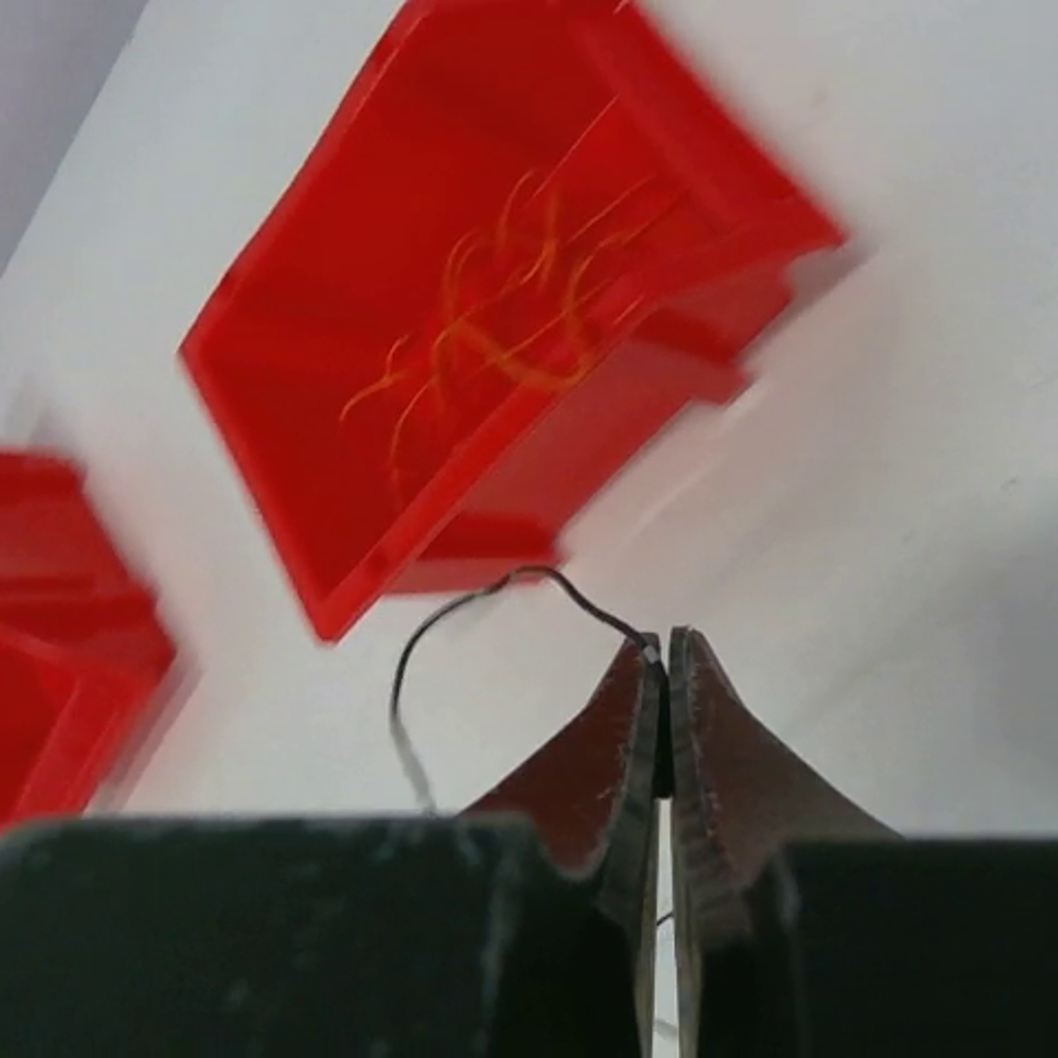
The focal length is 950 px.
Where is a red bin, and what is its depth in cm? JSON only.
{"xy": [508, 281], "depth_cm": 32.9}
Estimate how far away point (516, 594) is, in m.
0.338
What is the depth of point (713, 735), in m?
0.099
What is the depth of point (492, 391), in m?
0.337
